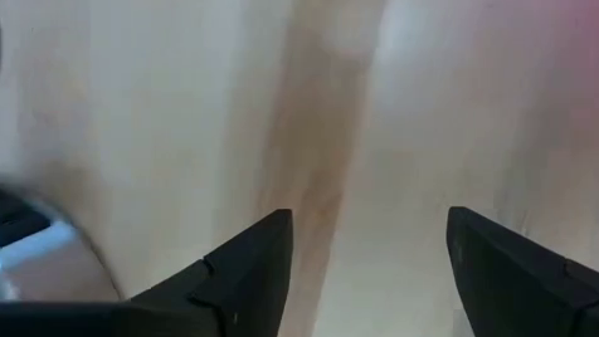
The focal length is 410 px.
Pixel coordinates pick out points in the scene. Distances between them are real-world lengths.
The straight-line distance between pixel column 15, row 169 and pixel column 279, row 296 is 13.8 cm.
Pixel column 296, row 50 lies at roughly 12.3 cm from the camera.
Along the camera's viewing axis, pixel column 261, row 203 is 13.9 cm out.
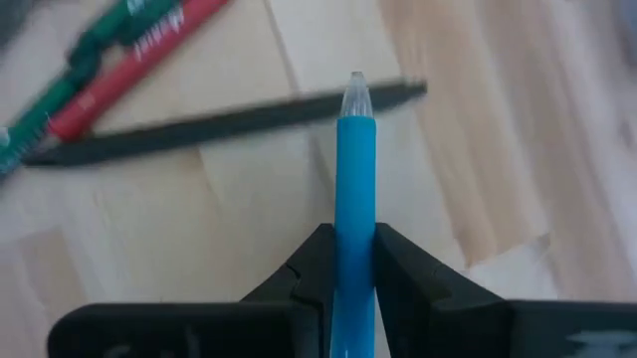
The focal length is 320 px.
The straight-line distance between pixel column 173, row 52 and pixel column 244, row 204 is 6.0 cm.
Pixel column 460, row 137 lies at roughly 13.5 cm from the camera.
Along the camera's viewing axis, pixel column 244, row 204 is 11.8 cm out.
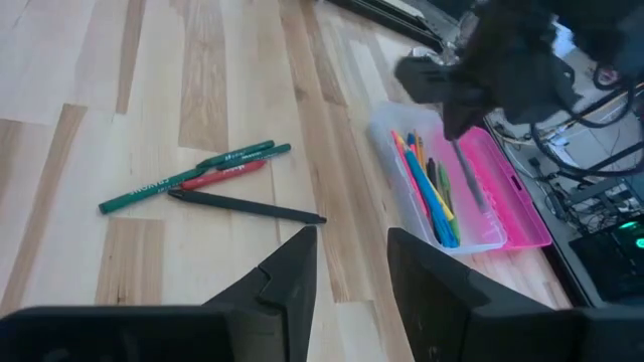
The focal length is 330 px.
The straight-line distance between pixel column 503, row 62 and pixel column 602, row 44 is 6.9 cm.
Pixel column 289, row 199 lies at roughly 32.4 cm from the camera.
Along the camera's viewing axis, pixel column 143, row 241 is 23.8 cm out.
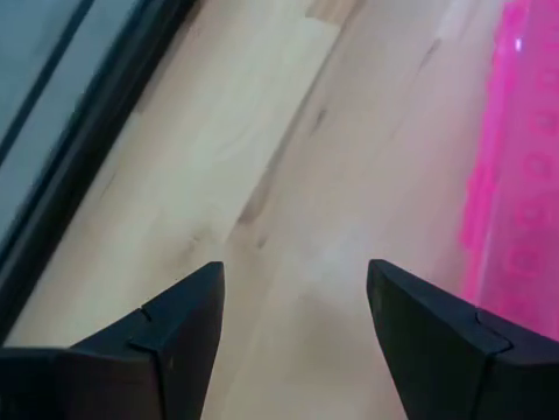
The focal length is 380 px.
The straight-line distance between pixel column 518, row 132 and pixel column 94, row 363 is 15.5 cm.
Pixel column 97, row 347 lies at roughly 5.9 cm from the camera.
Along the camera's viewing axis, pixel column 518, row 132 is 14.1 cm out.
